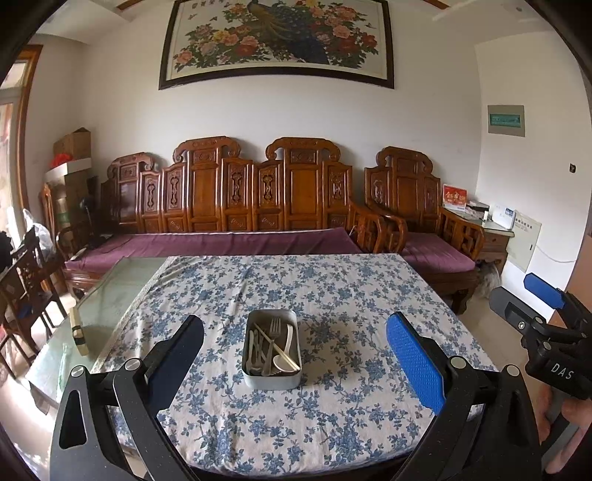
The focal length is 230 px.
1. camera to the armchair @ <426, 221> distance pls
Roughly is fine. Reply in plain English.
Its depth is about 63 inches.
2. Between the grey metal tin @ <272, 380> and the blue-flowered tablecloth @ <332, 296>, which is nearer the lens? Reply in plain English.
The grey metal tin, it seems.
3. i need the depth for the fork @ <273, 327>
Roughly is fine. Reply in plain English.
The camera is 22 inches from the fork @ <273, 327>.
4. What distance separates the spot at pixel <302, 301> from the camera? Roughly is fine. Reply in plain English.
Maybe 27 inches.
